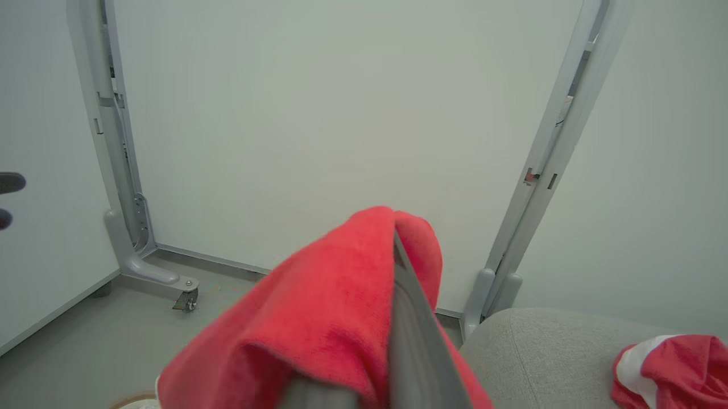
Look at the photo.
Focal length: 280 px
point (554, 171) depth (from camera) (centimetres): 59.0
camera-to-point (462, 76) distance (centimetres): 54.9
distance between point (490, 377) and point (544, 265) (centimetres): 41.2
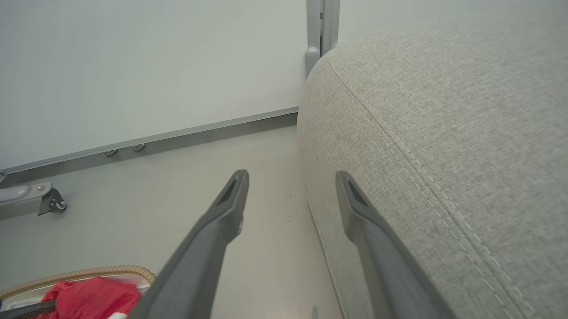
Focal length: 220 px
point (284, 268) depth (from camera) (centimetres): 41.3
camera-to-point (331, 97) distance (centimetres): 24.0
distance between point (284, 268) and point (118, 48) (centimetres): 57.5
